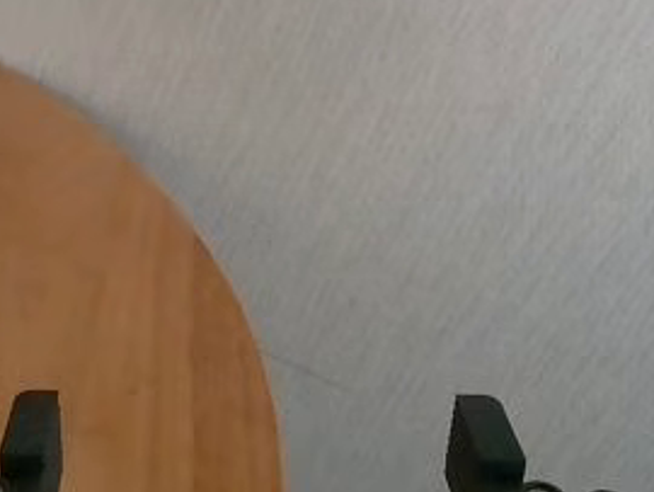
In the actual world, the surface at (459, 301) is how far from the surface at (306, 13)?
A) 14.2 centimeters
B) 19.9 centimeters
B)
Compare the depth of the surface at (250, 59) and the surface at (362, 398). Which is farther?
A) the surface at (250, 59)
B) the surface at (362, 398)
B)
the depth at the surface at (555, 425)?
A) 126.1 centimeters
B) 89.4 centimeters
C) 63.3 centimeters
C)
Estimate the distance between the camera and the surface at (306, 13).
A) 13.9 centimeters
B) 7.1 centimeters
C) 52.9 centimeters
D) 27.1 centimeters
C)
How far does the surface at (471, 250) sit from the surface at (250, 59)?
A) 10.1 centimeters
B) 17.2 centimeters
B)
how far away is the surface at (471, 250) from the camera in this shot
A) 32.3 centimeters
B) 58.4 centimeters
B)
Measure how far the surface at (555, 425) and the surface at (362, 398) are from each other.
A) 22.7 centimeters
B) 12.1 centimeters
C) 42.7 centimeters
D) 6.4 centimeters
B)
